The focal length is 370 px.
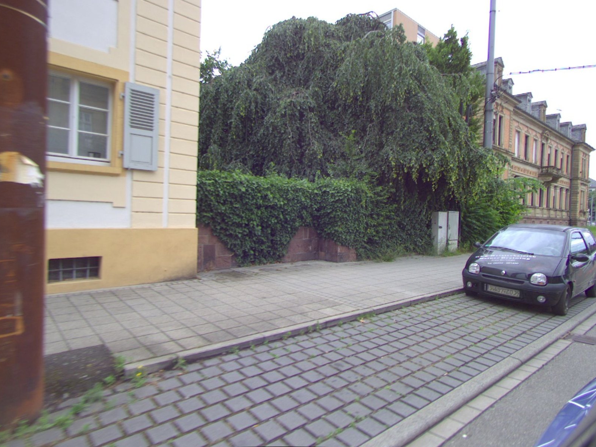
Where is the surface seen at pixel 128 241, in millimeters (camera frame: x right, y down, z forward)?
(-2785, 281, 5971)

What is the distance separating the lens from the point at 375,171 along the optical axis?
1069cm

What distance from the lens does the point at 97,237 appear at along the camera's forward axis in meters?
5.65

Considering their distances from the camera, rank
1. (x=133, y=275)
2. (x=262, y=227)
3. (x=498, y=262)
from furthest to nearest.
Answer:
(x=262, y=227) > (x=498, y=262) > (x=133, y=275)

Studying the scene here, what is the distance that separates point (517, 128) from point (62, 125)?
38.3m

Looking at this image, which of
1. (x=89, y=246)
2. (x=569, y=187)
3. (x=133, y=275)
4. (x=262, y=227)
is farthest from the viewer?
(x=569, y=187)

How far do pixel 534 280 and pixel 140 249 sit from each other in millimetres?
6508

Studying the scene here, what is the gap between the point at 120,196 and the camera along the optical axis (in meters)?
5.89

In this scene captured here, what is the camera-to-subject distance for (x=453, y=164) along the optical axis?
10.5m

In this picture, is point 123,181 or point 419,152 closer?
point 123,181

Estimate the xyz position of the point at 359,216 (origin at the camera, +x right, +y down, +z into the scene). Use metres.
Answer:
(1.63, -0.19, 9.92)

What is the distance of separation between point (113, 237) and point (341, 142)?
762cm

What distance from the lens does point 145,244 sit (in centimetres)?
617

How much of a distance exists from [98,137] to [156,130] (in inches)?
41.6

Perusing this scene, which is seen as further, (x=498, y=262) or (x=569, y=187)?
(x=569, y=187)

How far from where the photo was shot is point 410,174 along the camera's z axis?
1116 cm

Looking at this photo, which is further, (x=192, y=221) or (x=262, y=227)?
(x=262, y=227)

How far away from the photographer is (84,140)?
614cm

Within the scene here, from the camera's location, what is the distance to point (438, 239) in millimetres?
12592

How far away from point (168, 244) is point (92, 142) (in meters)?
2.13

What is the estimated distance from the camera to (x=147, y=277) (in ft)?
20.3

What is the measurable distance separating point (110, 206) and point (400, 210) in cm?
821

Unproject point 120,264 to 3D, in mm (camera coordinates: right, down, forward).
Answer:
(-2874, 634, 5889)
